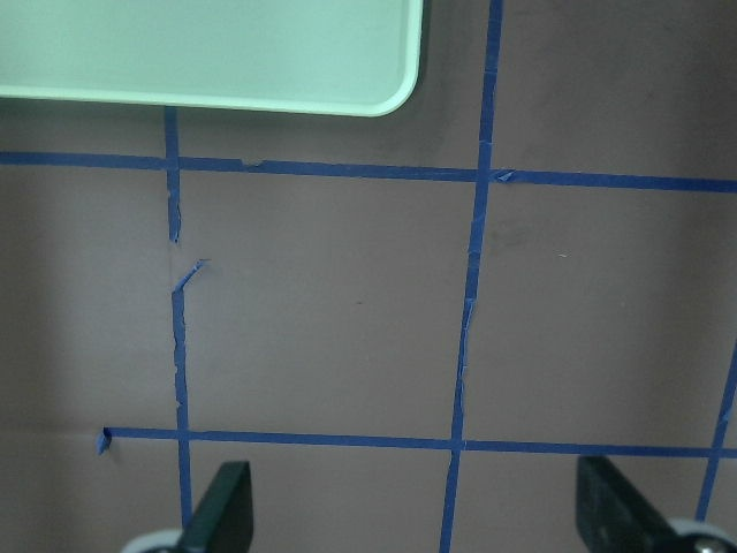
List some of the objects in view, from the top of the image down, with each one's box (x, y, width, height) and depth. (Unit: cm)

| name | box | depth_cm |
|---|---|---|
| light green tray | [0, 0, 423, 116] | 39.9 |
| blue tape | [478, 0, 25, 169] | 39.6 |
| blue tape | [165, 106, 16, 137] | 41.0 |
| blue tape | [0, 152, 167, 19] | 41.7 |
| blue tape | [180, 157, 297, 25] | 41.9 |
| blue tape | [492, 169, 245, 25] | 42.6 |
| blue tape | [451, 298, 25, 144] | 48.0 |
| blue tape | [96, 427, 16, 28] | 48.0 |
| blue tape | [104, 427, 83, 13] | 47.9 |
| blue tape | [439, 450, 22, 102] | 49.5 |

